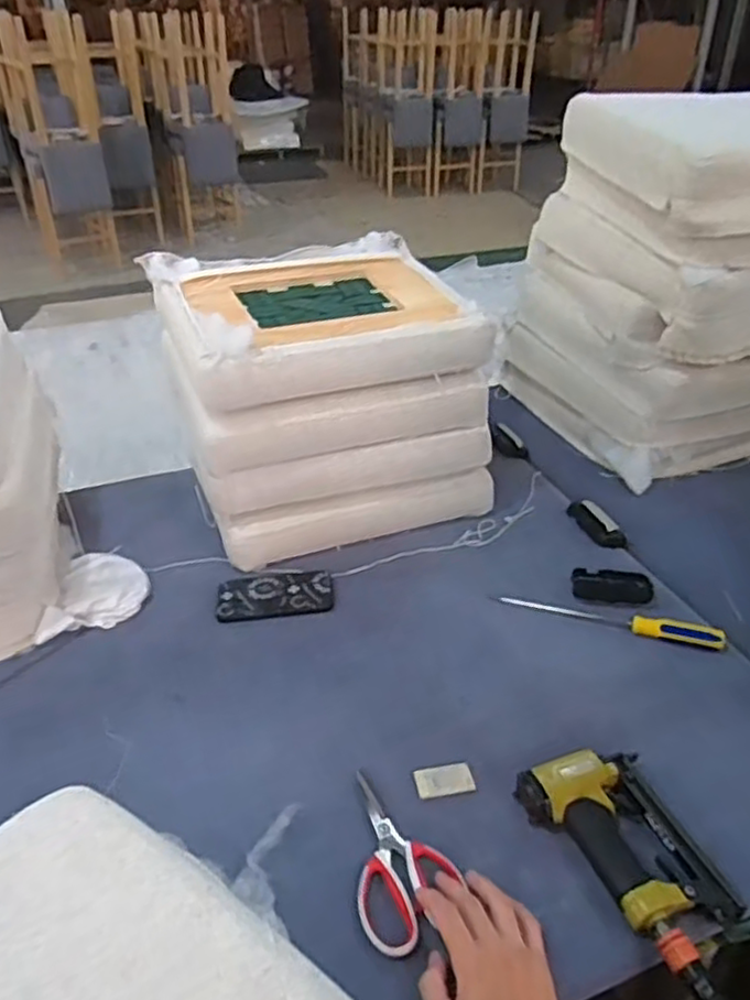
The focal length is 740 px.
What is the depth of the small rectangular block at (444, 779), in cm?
81.1
